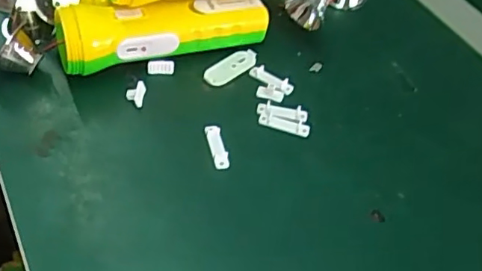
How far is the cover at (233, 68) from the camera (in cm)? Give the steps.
Opposite edges: (206, 82), (255, 52)
True size ≈ 4.5 cm
Size in pixels = √((255 - 206)² + (82 - 52)²) = 57 px
Focal length ≈ 560 px
Distance = focal length · true size / size in pixels = 560 · 4.5 / 57 = 44.2 cm
